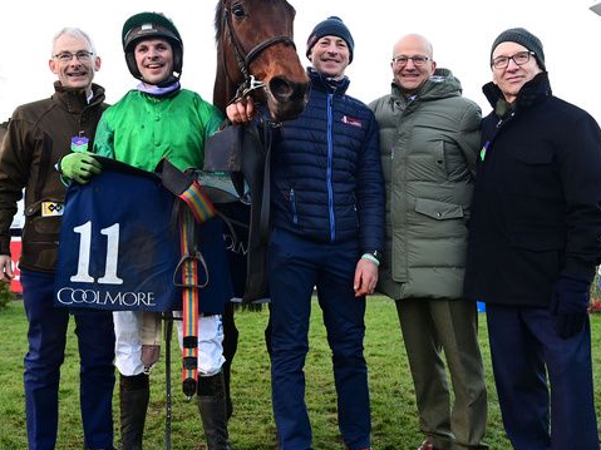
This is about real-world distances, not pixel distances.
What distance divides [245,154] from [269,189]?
7.3 inches

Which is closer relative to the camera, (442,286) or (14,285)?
(442,286)

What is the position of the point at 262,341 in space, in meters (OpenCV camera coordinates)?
(-0.38, 1.18, 7.74)

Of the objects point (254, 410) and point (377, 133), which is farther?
point (254, 410)

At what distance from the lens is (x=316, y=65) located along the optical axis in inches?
141

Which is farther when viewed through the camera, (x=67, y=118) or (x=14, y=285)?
(x=14, y=285)

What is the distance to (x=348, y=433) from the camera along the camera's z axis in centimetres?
359

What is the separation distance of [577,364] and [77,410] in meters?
3.32

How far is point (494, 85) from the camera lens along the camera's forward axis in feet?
10.7

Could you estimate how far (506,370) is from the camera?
3.20m

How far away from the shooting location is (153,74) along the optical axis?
335 cm

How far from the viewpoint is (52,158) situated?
3.69m

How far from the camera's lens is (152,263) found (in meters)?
3.31

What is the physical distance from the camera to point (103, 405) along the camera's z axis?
385 centimetres

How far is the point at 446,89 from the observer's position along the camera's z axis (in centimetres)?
365

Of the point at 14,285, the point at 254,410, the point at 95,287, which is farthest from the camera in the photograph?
the point at 14,285

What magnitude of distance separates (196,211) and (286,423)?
1.02m

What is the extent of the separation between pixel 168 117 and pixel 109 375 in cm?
137

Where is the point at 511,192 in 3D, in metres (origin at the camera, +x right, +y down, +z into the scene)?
(0.87, -0.13, 3.10)

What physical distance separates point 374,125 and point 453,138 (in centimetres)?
38

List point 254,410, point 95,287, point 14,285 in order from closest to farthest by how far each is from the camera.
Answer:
point 95,287 → point 254,410 → point 14,285

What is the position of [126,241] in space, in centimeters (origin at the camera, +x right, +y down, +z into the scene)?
(-75, 7, 332)

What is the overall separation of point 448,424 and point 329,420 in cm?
110
